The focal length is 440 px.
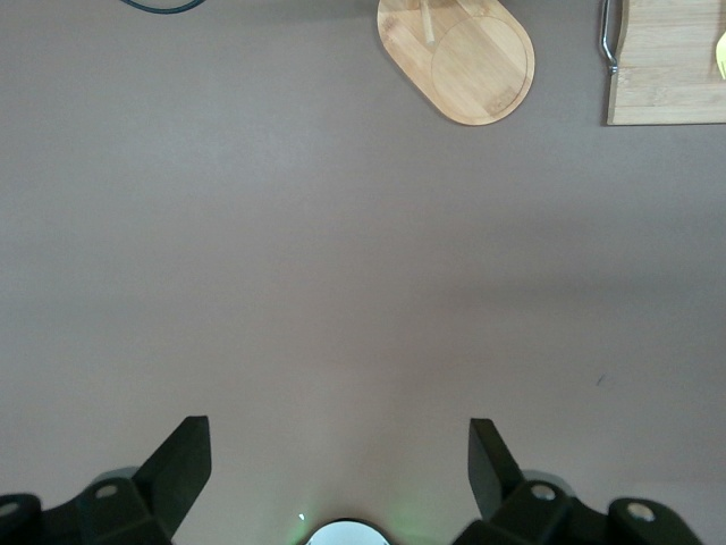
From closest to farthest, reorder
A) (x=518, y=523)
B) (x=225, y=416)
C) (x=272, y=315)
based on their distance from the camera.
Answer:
(x=518, y=523) → (x=272, y=315) → (x=225, y=416)

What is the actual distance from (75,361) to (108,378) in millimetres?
57

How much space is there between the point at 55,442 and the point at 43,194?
40.3cm

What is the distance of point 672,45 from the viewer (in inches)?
20.72

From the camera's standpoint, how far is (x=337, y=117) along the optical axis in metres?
0.581

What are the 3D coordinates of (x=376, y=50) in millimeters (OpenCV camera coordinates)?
(12, -290, 560)

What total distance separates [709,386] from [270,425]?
2.164 ft

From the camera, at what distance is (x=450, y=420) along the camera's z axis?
2.203 feet

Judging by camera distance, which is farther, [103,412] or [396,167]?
[103,412]

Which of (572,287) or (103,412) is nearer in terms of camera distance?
(572,287)

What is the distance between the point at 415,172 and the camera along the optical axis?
592 mm

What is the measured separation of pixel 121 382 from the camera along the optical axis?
0.684 meters

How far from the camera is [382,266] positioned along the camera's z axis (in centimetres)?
62.3

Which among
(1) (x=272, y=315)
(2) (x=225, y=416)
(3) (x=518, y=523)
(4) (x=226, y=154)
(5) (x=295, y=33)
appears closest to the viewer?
(3) (x=518, y=523)

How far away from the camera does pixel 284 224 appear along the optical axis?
61.6cm

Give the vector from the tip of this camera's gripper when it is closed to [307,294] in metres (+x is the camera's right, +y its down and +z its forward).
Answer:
(-0.074, -0.037, 0.473)

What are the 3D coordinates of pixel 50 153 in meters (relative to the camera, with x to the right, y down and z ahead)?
(-0.442, -0.173, 0.609)

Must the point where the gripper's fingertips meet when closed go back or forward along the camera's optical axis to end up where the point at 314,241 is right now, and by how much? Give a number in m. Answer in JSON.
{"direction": "forward", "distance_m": 0.455}

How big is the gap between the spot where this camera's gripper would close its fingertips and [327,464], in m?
0.588

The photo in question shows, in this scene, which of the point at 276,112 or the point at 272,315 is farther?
the point at 272,315

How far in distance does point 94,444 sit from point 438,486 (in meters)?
0.563

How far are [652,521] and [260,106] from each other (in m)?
0.599

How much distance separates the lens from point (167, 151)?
1.974 ft

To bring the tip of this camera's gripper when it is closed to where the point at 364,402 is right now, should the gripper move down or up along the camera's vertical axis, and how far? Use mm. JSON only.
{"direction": "down", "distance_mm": 129}

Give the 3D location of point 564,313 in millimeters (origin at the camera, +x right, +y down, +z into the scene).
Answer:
(282, 52, 625)

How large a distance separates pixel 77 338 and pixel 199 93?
415mm

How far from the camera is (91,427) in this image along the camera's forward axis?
70.6 centimetres
